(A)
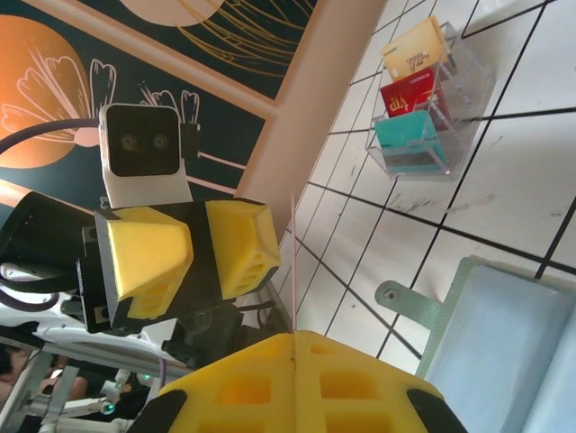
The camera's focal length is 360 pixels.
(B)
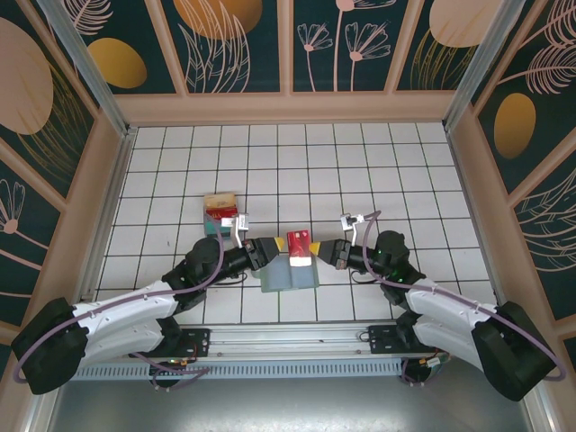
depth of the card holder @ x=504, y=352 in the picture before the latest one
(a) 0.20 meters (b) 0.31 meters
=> (a)
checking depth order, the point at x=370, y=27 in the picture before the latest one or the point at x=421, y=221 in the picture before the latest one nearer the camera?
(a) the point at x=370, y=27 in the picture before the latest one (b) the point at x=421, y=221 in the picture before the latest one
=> (b)
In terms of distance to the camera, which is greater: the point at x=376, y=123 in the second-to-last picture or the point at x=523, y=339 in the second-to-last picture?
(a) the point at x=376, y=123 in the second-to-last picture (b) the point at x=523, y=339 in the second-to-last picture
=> (a)
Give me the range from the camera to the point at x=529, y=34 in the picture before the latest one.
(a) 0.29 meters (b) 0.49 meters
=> (a)
